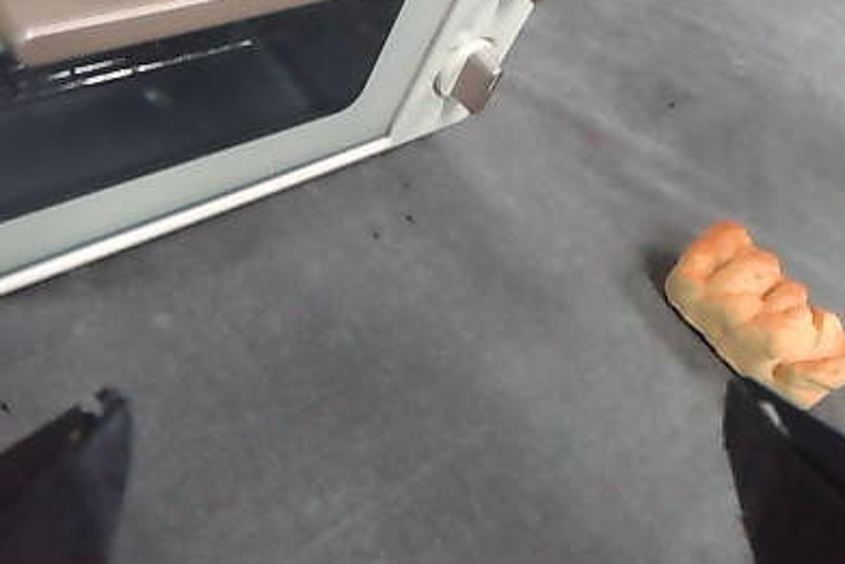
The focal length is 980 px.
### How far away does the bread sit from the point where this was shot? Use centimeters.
52.4 cm

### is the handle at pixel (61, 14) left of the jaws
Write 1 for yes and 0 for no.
1

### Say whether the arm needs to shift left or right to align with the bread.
Right

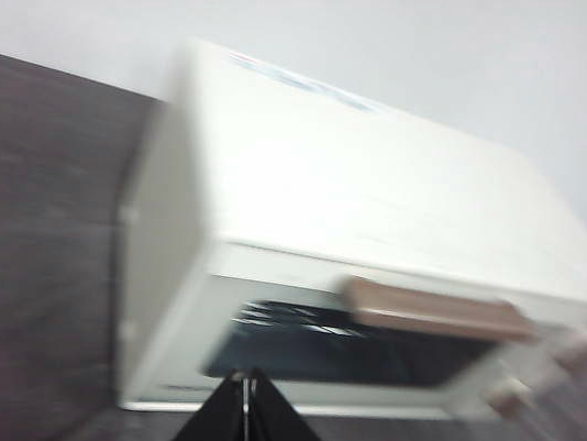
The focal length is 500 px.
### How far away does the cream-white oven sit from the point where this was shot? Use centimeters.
26.3 cm

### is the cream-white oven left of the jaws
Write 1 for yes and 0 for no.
0

